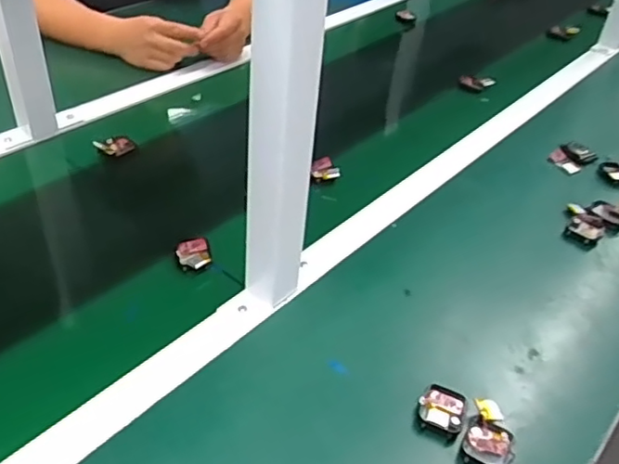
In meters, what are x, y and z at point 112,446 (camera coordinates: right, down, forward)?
(-0.152, 0.166, 0.466)

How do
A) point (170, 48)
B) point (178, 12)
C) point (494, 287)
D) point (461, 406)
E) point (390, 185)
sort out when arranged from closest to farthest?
point (461, 406) < point (494, 287) < point (390, 185) < point (170, 48) < point (178, 12)

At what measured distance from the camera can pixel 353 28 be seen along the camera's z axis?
1748mm

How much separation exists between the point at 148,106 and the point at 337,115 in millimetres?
1030

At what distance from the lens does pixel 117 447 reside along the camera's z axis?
1.526 ft

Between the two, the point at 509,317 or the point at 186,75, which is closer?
the point at 509,317

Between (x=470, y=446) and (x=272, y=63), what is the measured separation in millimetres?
338

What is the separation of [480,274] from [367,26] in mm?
1211

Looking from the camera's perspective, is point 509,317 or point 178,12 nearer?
point 509,317

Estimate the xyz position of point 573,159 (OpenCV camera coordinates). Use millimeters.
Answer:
(353, -98, 833)

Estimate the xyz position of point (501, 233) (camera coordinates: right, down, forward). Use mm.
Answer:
(209, 2, 674)

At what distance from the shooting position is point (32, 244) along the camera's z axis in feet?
3.599

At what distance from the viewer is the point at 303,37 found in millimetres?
438

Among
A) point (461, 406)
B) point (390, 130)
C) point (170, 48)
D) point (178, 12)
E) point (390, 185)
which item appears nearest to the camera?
point (461, 406)

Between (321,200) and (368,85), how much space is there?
1.132m

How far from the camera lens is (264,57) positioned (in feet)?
1.494

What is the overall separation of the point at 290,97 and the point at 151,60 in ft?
1.886

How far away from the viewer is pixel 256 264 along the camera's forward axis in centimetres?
58.1

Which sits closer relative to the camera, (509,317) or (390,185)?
(509,317)

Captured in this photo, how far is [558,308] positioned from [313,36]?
1.247 feet

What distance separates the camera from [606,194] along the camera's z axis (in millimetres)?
775

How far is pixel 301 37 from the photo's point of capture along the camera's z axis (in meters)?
0.436

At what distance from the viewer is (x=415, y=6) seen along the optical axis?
135.2 cm
